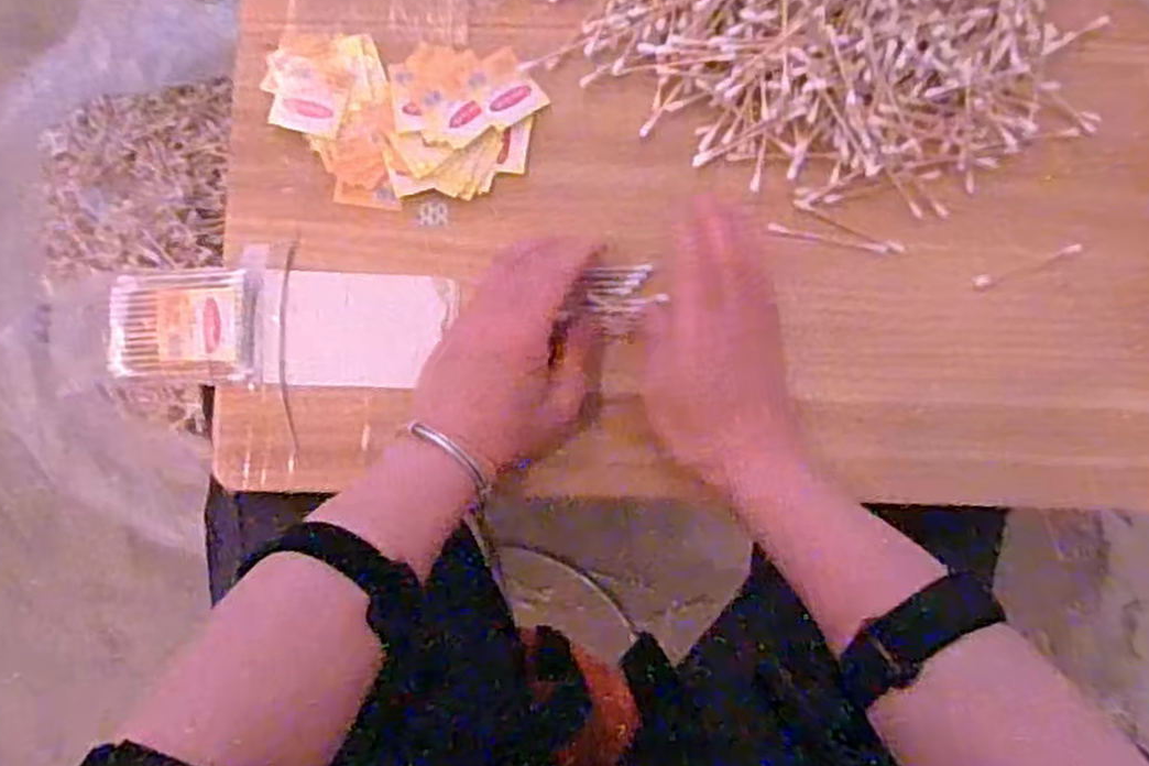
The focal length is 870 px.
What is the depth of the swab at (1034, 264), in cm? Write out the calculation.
Edge pixels: (971, 288), (1084, 246)
True size ≈ 7.4 cm
Size in the image = √((1084 − 971)² + (288 − 246)²) = 121 px
Distance = focal length × true size / size in the image = 870 × 7.4 / 121 = 53.2 cm
